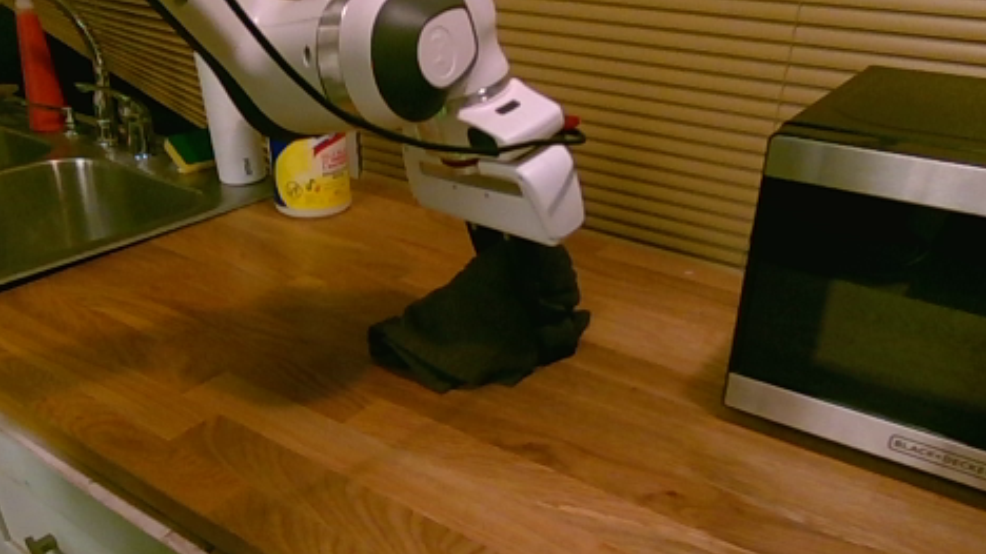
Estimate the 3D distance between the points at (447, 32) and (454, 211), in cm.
21.1
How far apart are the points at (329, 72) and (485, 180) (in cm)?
17.7
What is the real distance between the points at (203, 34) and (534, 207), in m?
0.265
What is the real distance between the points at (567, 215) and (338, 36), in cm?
21.7
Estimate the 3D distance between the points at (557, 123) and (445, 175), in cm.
13.6
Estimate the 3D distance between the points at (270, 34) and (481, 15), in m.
0.153
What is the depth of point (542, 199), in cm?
63.3
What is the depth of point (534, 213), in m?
0.656
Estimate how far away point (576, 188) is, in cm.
64.8
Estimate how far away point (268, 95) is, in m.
0.587
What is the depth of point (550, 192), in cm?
63.5
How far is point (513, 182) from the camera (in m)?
0.660
